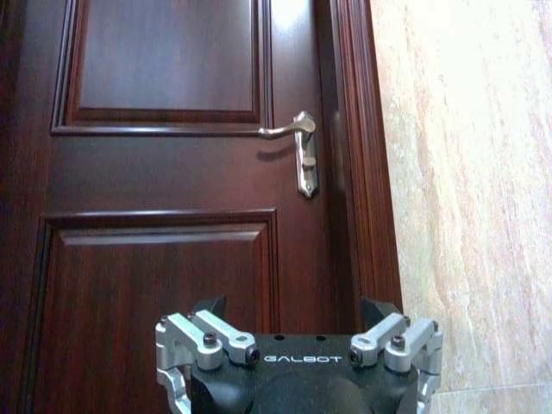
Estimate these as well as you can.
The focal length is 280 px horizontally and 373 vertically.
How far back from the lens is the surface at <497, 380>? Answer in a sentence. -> In camera coordinates, the surface at <497, 380> has a depth of 45.5 cm.
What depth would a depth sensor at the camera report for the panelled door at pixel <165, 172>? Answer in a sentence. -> From the lens, the panelled door at pixel <165, 172> is about 55.6 cm away.
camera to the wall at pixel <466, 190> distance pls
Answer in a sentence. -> The photo places the wall at pixel <466, 190> at a depth of 51.9 cm.
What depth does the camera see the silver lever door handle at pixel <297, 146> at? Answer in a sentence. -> From the viewpoint of this photo, the silver lever door handle at pixel <297, 146> is 59.5 cm away.
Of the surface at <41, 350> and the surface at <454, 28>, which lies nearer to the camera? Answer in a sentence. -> In the comparison between the surface at <41, 350> and the surface at <454, 28>, the closer to the camera is the surface at <41, 350>.
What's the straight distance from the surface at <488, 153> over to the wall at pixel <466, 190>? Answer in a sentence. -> The distance from the surface at <488, 153> to the wall at pixel <466, 190> is 8.1 cm.
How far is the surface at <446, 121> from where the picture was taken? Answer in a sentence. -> The camera sees the surface at <446, 121> at a depth of 54.4 cm.
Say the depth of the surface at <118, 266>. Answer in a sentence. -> The distance between the lens and the surface at <118, 266> is 51.4 cm.
